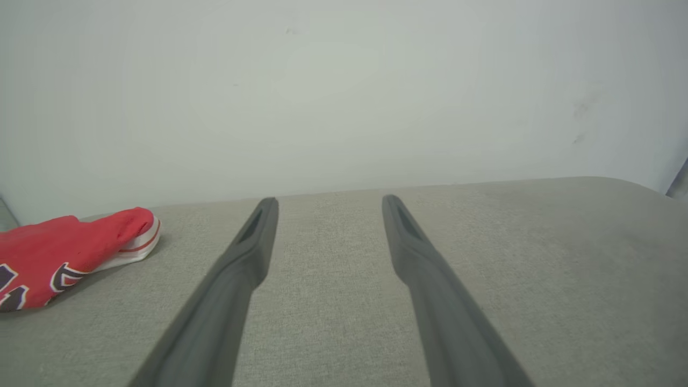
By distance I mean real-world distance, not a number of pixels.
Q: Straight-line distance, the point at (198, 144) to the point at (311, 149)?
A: about 9.2 inches
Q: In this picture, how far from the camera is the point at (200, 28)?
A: about 18.0 inches
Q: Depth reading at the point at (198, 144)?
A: about 21.4 inches
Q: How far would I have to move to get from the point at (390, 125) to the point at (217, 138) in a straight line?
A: about 14.5 inches
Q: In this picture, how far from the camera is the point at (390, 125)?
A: about 23.3 inches
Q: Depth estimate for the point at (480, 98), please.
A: about 23.5 inches
